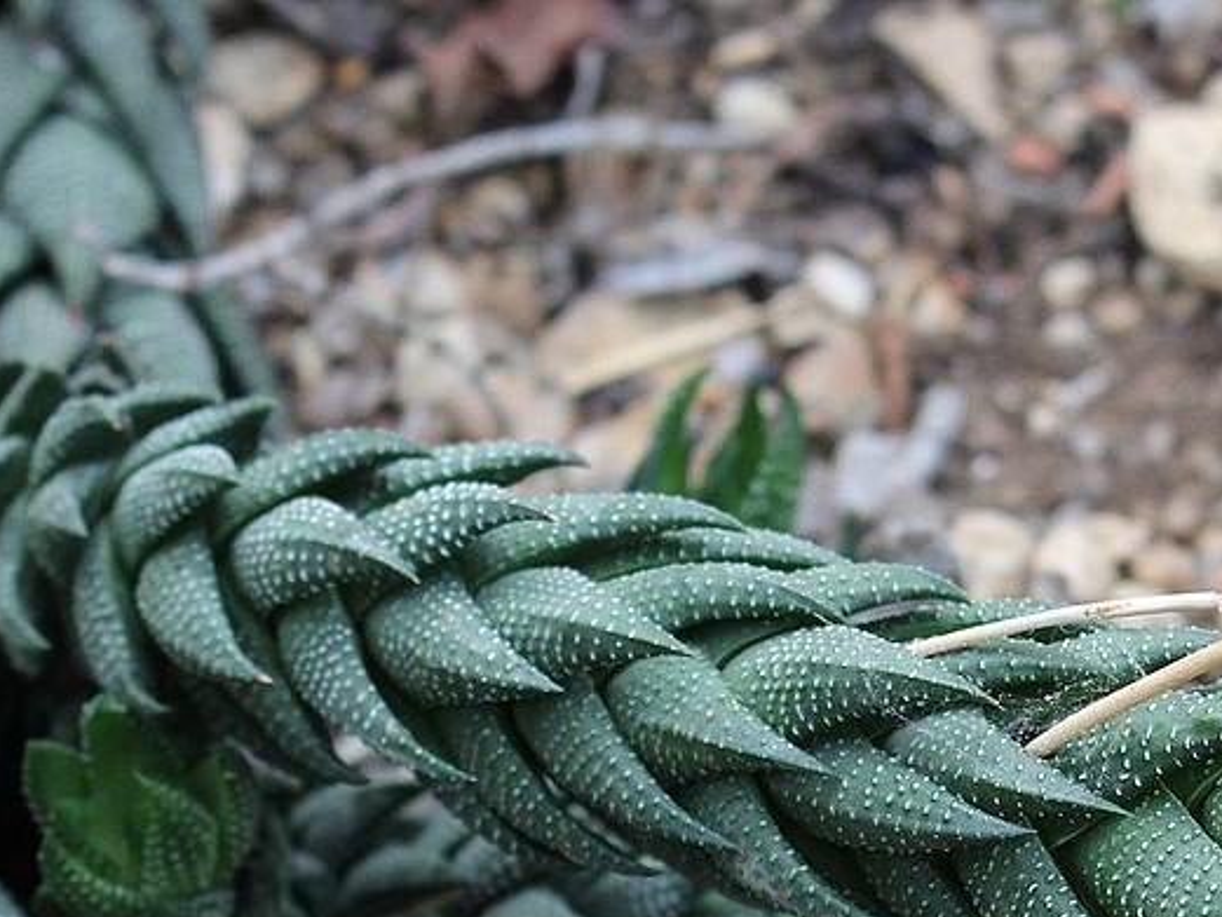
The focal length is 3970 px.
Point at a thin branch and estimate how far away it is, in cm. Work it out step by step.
Pixel: (430, 174)
Edges: (111, 273), (754, 132)
Size in the image = √((754 − 111)² + (273 − 132)²) = 658 px
Real size ≈ 9.2 cm
Distance = focal length × real size / size in the image = 3970 × 9.2 / 658 = 55.5 cm
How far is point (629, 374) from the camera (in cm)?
56.3
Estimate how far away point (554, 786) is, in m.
0.416
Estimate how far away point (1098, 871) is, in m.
0.394
